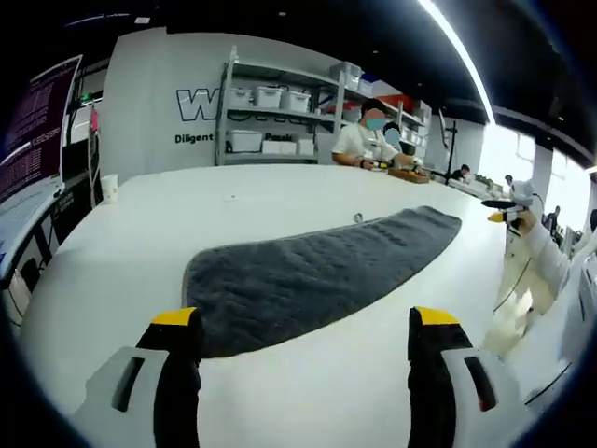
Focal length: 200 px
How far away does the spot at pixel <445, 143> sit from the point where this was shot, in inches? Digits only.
60.5
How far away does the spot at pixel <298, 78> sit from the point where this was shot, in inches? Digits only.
85.7
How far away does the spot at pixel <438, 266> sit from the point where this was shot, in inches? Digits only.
11.6
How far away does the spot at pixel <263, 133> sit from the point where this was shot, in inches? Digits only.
104.4
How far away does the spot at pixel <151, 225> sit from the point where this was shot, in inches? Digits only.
12.8
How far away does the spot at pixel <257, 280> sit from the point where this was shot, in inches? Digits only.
8.8
